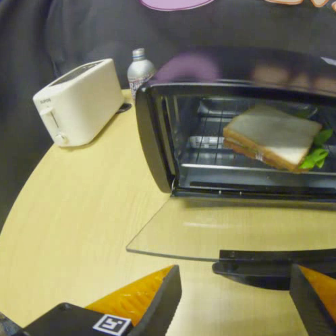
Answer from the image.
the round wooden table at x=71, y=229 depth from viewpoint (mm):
331
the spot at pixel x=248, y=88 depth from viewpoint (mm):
177
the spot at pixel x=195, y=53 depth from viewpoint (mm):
291
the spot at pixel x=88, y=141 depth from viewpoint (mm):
486
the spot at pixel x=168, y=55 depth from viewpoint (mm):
615
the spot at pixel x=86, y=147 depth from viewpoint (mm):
491
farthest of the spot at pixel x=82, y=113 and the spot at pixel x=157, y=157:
spot at pixel x=82, y=113
